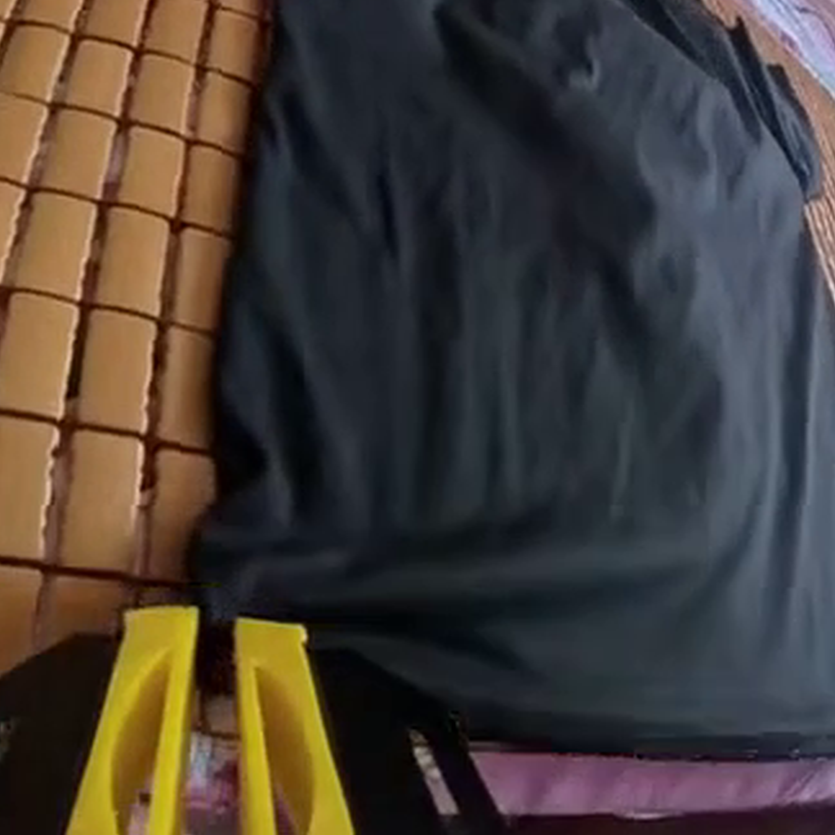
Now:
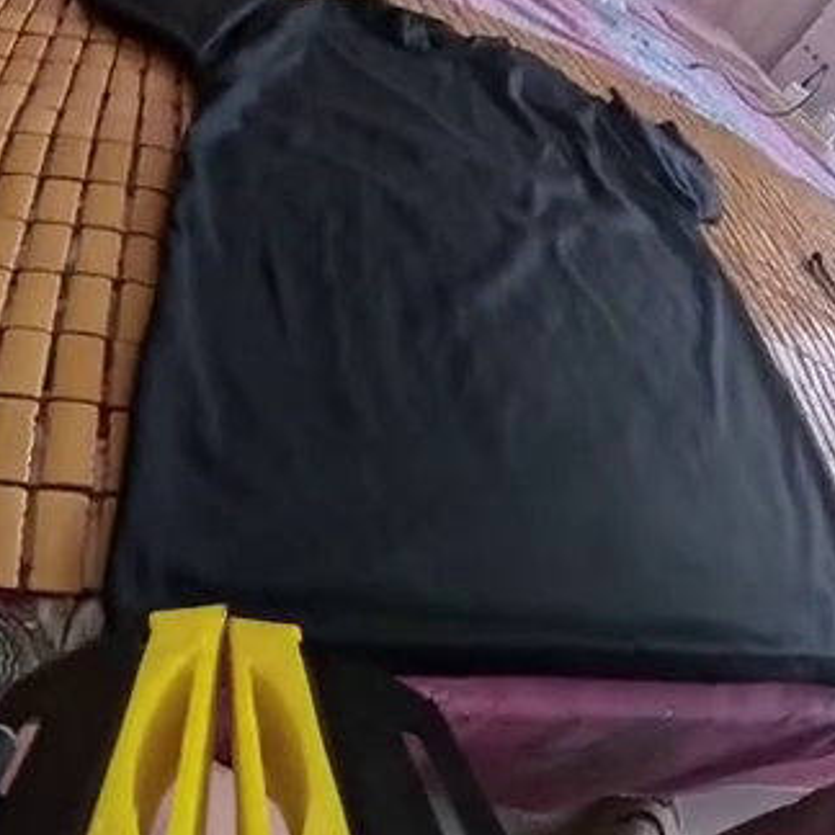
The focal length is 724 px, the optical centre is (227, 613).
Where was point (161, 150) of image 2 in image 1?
[243, 10]
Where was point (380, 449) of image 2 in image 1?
[481, 510]
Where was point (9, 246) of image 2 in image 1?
[24, 140]
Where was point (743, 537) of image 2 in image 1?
[800, 619]
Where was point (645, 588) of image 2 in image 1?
[706, 686]
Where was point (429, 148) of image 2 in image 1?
[556, 61]
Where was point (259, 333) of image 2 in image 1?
[356, 323]
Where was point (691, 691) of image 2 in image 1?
[710, 774]
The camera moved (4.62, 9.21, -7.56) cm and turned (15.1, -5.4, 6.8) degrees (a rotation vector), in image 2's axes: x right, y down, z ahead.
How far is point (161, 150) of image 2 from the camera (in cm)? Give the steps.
In image 1: (243, 10)
Lens distortion: too large to triangulate
Depth by eye ≈ 38.5 cm
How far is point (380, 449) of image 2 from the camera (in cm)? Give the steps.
In image 1: (481, 510)
Lens distortion: too large to triangulate
Depth by eye ≈ 32.5 cm
